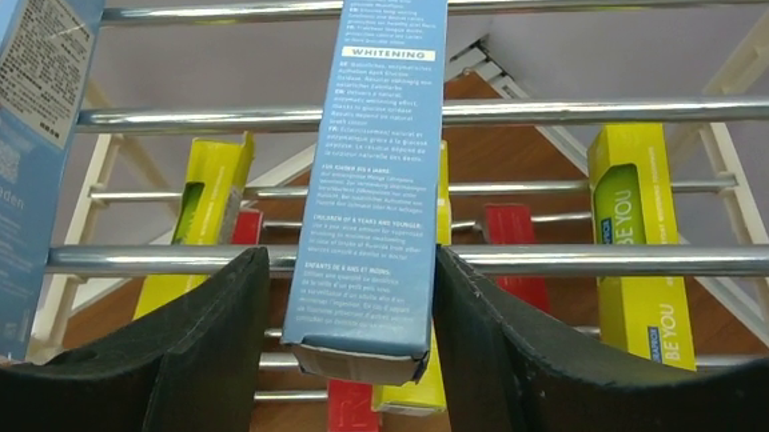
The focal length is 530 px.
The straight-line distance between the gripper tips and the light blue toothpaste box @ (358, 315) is 0.03m.
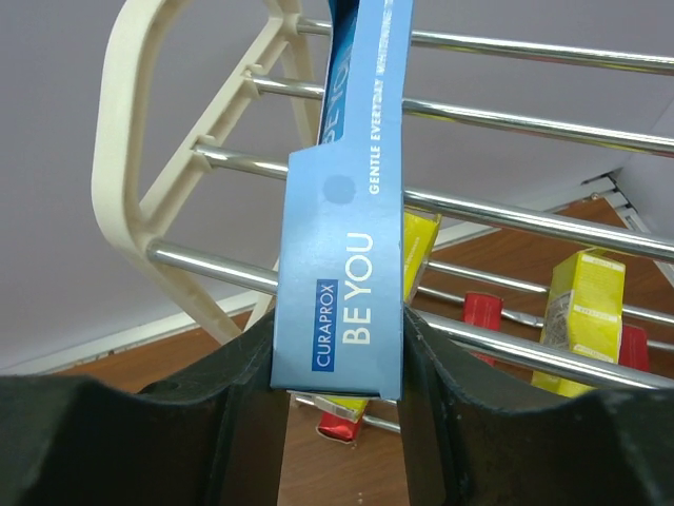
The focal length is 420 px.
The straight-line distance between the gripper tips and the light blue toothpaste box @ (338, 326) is 0.04m.
